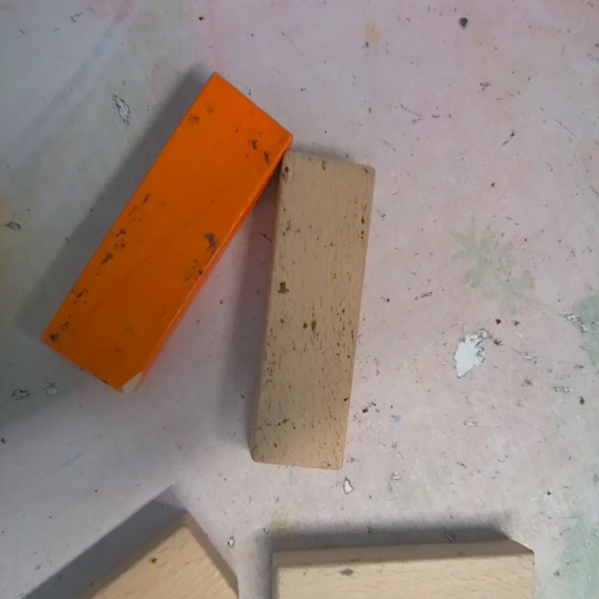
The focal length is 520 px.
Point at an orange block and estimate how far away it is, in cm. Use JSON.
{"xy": [127, 301], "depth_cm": 15.1}
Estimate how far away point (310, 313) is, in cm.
15.9
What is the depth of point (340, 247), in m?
0.16
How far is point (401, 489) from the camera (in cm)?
18.3
